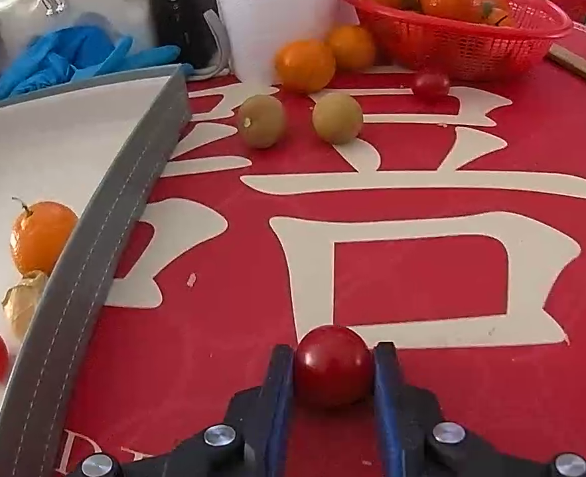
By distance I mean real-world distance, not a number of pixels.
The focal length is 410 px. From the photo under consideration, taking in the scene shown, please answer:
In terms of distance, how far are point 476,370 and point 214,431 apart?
86mm

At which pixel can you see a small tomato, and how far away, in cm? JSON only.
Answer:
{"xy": [431, 84], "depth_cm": 21.3}

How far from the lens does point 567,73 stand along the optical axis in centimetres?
25.0

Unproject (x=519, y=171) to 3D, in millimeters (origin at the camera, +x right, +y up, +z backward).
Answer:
(111, 34, -177)

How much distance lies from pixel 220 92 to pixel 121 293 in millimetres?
155

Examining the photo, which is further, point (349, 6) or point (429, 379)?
point (349, 6)

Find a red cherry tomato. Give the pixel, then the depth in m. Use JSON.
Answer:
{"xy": [333, 375], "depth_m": 0.106}

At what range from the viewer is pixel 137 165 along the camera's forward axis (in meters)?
0.174

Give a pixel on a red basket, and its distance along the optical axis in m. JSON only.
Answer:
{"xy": [541, 34], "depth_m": 0.182}

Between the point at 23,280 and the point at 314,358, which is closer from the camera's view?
the point at 314,358

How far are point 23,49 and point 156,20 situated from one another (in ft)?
0.404

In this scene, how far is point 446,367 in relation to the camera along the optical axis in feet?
0.396

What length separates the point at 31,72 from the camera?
240mm

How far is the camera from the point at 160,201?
18.9 centimetres

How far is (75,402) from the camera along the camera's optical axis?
0.411 feet

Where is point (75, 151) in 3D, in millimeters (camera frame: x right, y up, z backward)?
(-136, 54, -225)

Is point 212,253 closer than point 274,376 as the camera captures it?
No

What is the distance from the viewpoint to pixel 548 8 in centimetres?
23.0

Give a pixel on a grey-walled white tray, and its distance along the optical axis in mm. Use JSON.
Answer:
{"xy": [76, 280], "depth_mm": 131}

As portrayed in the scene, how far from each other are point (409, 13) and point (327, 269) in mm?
154

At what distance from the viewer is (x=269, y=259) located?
15.8cm
